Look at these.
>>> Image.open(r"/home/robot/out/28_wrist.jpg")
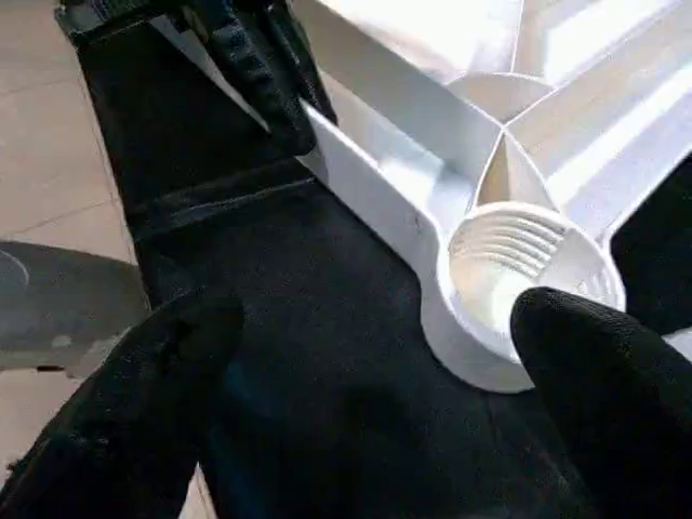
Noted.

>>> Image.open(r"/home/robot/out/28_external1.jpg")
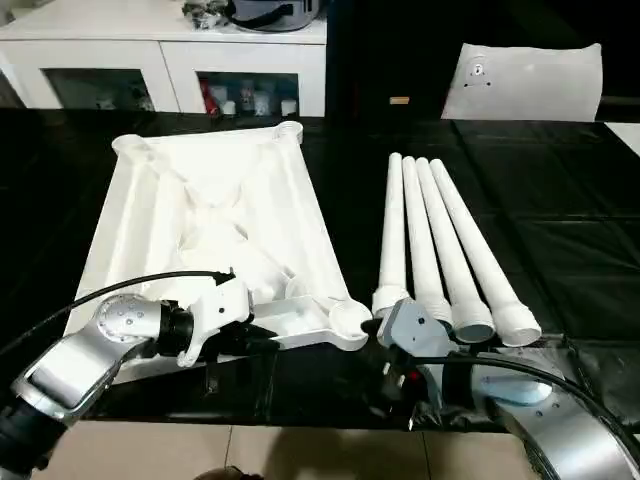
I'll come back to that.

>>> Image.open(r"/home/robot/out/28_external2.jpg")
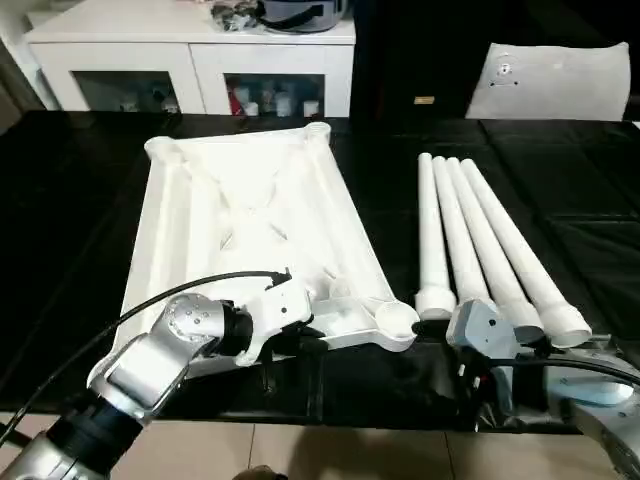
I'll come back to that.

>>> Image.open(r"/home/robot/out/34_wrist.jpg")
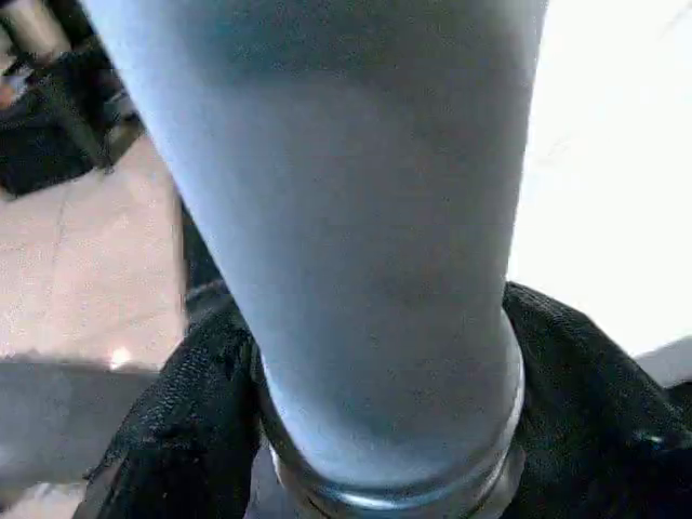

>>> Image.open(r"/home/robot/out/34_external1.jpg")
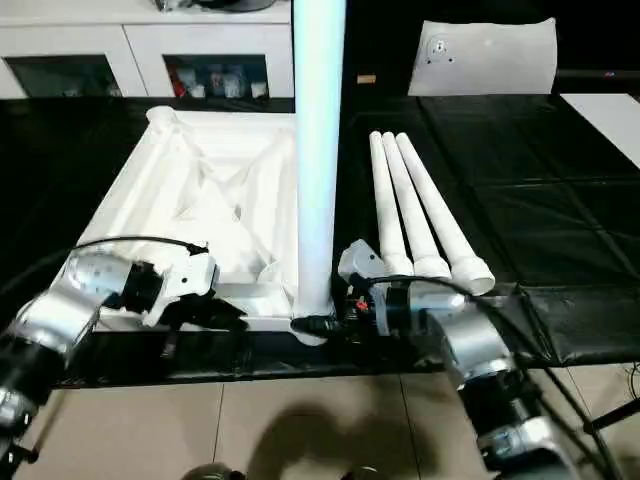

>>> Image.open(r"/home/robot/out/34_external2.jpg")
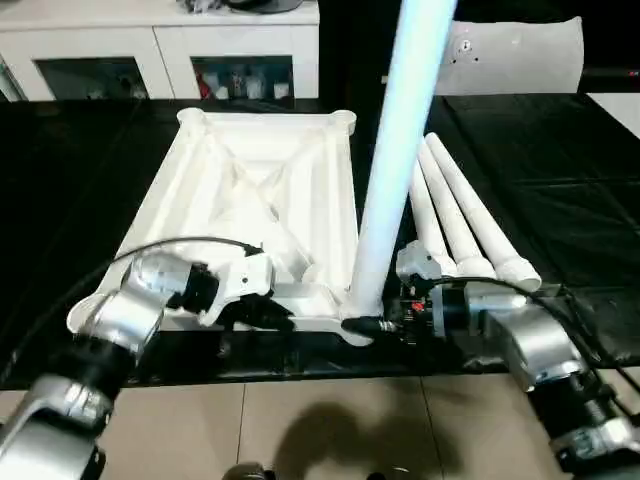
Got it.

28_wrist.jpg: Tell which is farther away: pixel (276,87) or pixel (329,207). Pixel (329,207).
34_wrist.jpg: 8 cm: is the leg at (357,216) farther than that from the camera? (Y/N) N.
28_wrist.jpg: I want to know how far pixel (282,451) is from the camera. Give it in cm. Approx. 14.4 cm.
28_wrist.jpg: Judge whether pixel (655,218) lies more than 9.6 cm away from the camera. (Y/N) Y.
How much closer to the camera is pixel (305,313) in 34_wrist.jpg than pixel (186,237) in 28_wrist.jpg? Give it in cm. 13.0 cm.
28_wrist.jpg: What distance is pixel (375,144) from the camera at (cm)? Approx. 21.9 cm.
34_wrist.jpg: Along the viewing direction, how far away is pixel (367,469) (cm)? Approx. 7.4 cm.
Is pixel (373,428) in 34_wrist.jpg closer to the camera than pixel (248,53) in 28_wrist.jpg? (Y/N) Y.
